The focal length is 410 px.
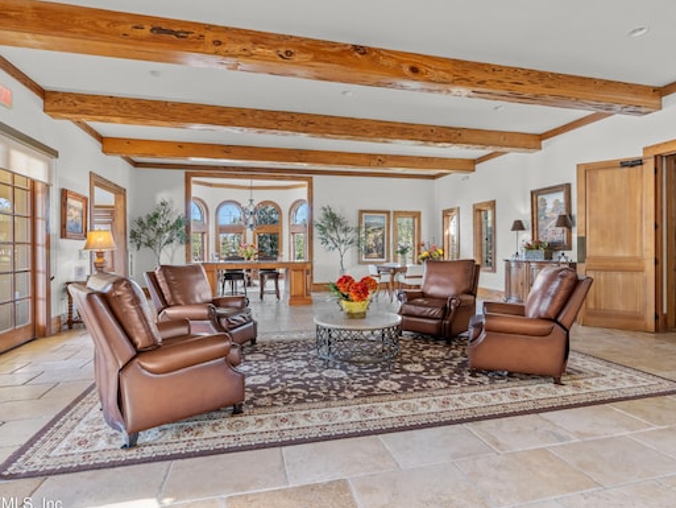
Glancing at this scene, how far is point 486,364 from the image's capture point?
3.36 meters

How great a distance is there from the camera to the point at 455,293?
4.97m

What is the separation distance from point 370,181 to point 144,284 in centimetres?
579

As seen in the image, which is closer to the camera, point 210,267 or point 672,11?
point 672,11

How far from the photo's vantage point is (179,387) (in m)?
2.41

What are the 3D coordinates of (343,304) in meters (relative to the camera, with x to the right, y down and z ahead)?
(0.05, 0.48, 3.96)

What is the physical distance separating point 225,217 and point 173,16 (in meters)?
11.4

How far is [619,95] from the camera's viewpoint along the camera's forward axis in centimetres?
457

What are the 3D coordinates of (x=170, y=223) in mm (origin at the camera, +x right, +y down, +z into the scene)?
(-3664, -672, 8992)

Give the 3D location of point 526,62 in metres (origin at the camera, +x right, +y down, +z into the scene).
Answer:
(1.89, -1.92, 4.07)

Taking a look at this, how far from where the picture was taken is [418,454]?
7.22 ft

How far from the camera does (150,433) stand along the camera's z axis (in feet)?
8.08

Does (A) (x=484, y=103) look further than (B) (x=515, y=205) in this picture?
No

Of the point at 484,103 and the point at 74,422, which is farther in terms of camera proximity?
the point at 484,103

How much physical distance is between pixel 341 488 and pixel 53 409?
2.18m

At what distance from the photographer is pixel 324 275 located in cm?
1008

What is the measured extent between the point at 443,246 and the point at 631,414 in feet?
25.7

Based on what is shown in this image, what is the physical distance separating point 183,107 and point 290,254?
943 centimetres

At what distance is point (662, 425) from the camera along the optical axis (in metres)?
2.52

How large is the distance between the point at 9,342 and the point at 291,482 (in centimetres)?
405

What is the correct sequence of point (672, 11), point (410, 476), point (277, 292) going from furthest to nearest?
point (277, 292)
point (672, 11)
point (410, 476)

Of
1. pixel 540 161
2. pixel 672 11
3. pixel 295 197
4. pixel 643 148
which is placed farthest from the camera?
pixel 295 197

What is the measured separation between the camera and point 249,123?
5.52 meters
